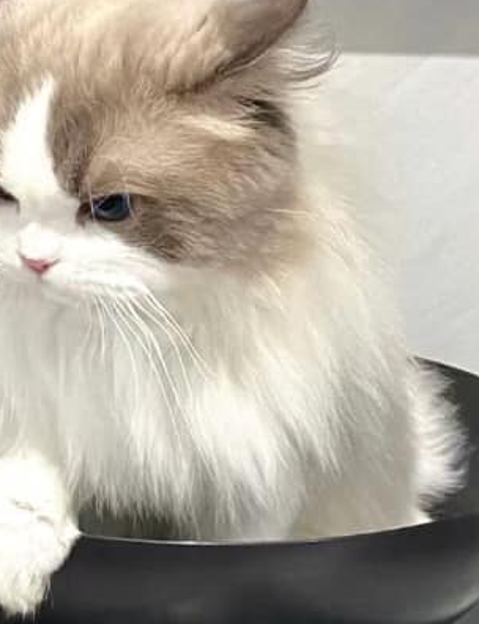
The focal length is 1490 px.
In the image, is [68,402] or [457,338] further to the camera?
[457,338]

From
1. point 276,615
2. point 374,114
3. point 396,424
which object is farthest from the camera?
point 374,114

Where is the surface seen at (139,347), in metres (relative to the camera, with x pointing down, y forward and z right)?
(0.02, 0.87, -0.06)

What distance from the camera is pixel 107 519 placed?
95cm

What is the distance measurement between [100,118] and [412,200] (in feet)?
2.04

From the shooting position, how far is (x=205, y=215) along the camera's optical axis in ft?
2.72

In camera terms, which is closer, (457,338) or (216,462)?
(216,462)

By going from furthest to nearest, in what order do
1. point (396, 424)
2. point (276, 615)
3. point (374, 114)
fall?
point (374, 114)
point (396, 424)
point (276, 615)

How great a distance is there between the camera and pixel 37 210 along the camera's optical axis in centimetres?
83

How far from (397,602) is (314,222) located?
230mm

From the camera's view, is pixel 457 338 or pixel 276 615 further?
pixel 457 338

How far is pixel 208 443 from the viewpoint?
886 millimetres

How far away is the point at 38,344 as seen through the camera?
89 cm

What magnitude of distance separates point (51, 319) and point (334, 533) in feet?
0.79

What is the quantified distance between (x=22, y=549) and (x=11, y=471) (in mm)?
71

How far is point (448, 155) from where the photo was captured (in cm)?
137

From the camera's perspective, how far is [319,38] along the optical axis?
87cm

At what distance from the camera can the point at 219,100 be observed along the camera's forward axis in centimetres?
84

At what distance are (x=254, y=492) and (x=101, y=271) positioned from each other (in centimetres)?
18

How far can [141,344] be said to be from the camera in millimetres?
861

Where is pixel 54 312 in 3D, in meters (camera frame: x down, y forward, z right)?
(0.00, 0.87, -0.11)

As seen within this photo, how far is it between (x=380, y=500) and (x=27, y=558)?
0.26m

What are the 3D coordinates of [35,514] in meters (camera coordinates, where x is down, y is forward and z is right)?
(0.12, 0.85, -0.12)
